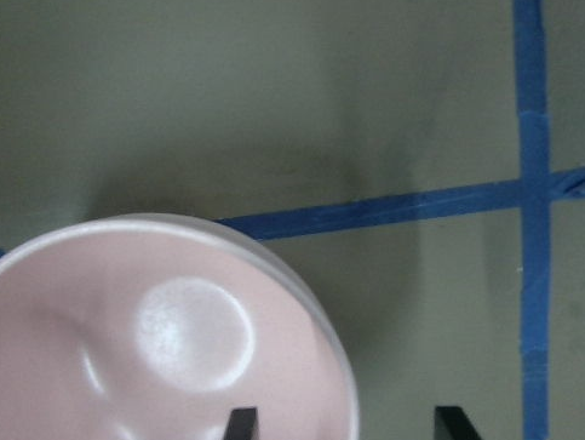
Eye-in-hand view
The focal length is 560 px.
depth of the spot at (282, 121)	18.8 centimetres
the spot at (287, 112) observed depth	18.7 centimetres
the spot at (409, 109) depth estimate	18.5 centimetres
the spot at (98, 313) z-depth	20.4 centimetres
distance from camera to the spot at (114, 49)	18.4 centimetres
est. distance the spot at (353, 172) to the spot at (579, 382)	11.8 centimetres
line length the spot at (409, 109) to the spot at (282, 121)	4.2 centimetres
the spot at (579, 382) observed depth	20.8 centimetres
